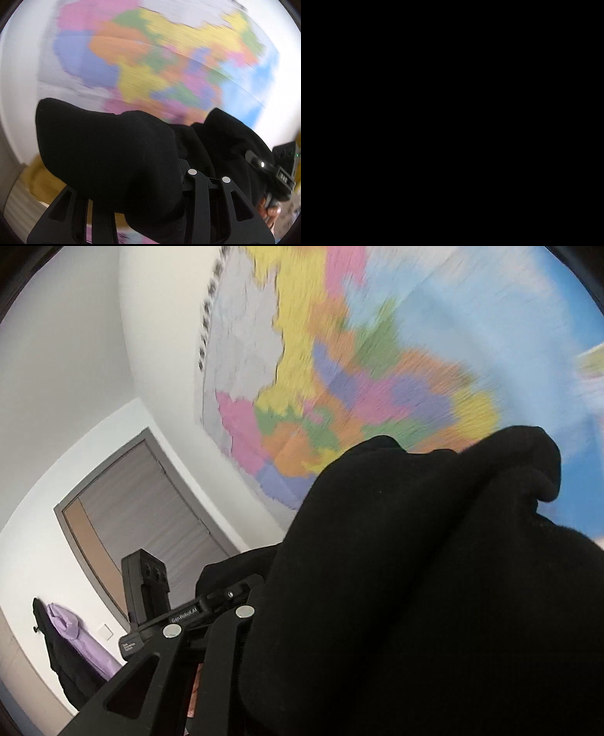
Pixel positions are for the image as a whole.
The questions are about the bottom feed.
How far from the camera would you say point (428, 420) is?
Approximately 24.5 centimeters.
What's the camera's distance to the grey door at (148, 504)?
I'd estimate 125.4 centimeters.
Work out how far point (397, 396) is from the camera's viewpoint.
I'd say 25.7 centimeters.
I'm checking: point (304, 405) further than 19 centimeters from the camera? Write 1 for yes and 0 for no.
1
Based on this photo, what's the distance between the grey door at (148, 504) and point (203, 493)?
About 37.8 centimeters, straight-line.
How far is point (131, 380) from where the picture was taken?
It's 118.7 centimeters away.
